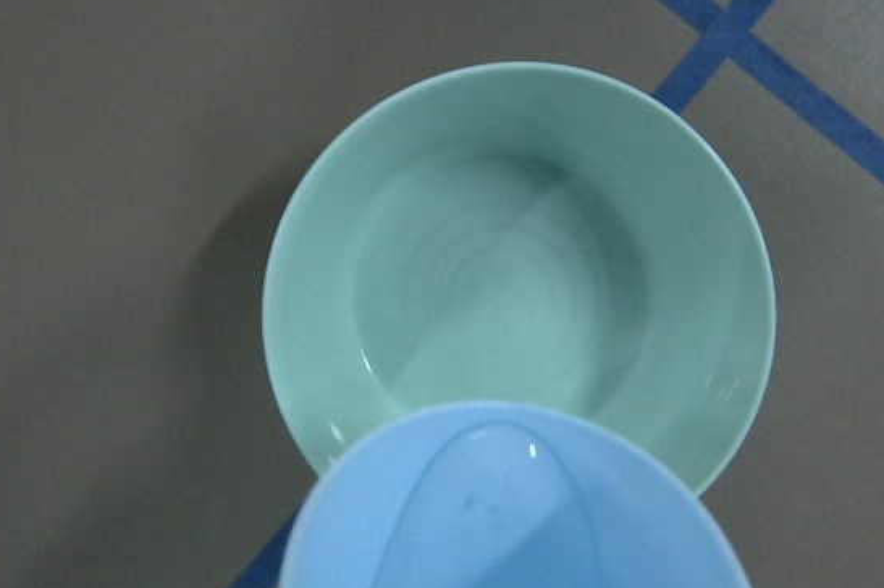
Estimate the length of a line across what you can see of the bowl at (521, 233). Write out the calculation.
Real size ~ 11.6 cm
Opposite edges: (269, 258), (771, 284)
Size in the image = sqrt((771 - 269)**2 + (284 - 258)**2) = 503 px
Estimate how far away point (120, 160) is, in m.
0.218
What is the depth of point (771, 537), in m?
0.214
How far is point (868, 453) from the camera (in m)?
0.213
